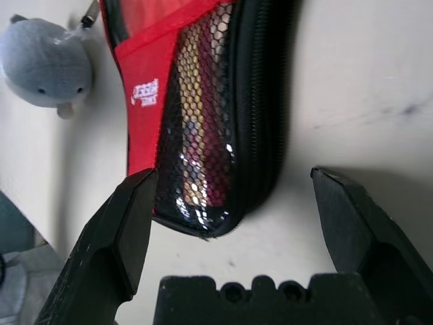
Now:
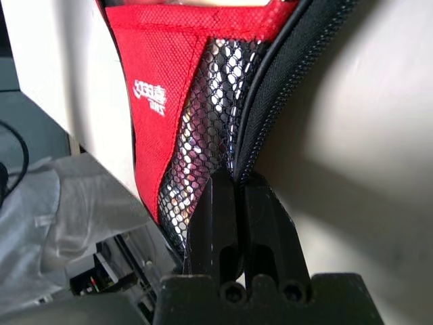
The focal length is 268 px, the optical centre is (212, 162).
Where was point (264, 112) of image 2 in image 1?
moved
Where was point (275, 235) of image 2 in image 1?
on the gripper
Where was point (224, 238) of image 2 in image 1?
on the gripper
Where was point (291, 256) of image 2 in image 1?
on the gripper
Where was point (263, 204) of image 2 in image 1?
on the gripper
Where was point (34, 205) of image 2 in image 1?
out of view
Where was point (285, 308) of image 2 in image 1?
on the gripper
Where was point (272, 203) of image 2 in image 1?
on the gripper
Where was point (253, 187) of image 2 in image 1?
on the gripper
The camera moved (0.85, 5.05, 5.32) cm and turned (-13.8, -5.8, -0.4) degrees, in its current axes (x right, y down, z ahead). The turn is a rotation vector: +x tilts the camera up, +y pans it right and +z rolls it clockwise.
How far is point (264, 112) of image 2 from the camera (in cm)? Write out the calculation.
In image 1: it moved, so can't triangulate
Depth by eye ≈ 9.6 cm
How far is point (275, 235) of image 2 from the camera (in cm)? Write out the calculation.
In image 1: it moves with the camera, so can't triangulate
Depth by eye ≈ 8.5 cm
